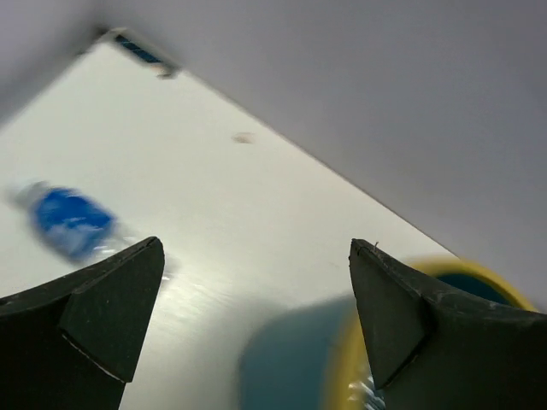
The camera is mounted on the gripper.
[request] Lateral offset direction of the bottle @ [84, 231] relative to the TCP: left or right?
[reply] left
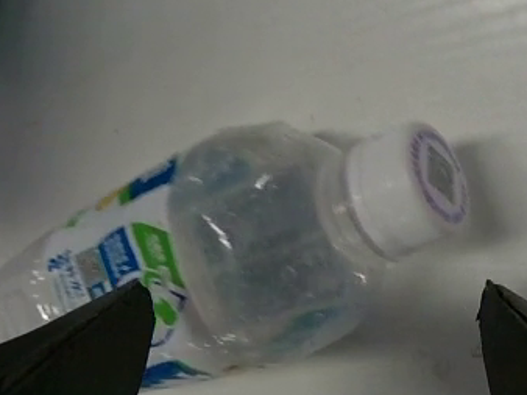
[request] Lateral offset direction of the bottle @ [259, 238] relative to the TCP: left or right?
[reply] left
